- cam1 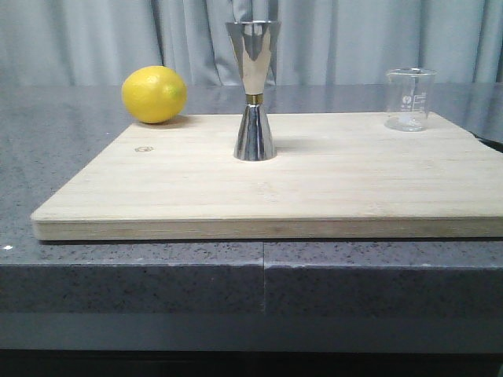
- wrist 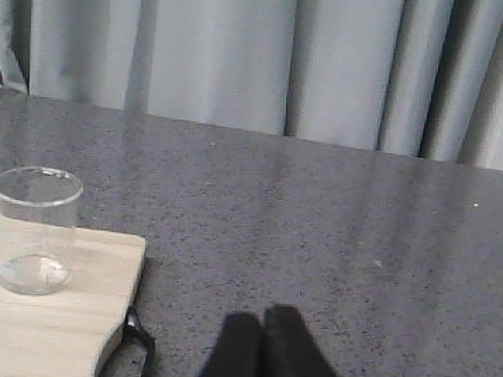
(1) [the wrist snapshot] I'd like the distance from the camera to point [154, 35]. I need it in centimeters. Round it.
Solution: 79 cm.
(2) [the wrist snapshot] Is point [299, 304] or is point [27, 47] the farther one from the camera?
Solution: Point [27, 47].
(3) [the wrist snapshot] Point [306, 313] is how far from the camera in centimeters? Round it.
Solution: 46 cm.
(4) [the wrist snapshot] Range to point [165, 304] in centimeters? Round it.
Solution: 45 cm.
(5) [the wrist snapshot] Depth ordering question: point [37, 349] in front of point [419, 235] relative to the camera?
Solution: Yes.
